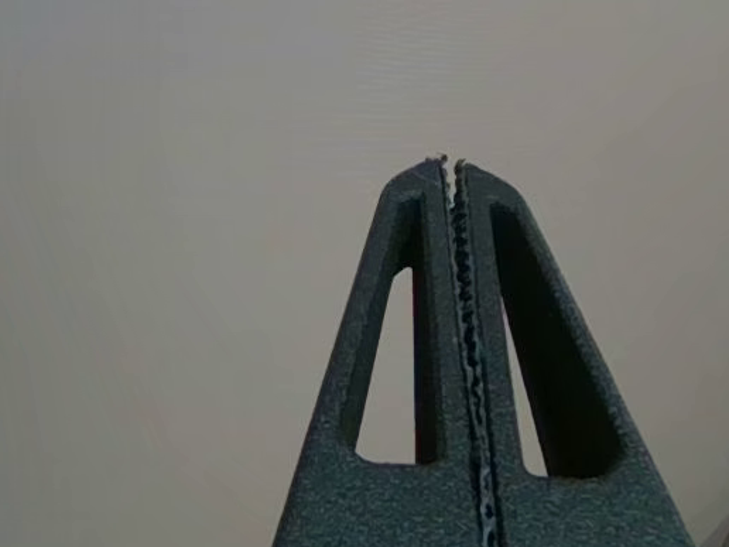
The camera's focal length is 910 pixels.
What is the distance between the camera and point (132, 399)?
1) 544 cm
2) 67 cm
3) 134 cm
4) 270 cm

2

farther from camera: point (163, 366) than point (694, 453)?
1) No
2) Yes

1

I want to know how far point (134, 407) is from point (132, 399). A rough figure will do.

1 cm

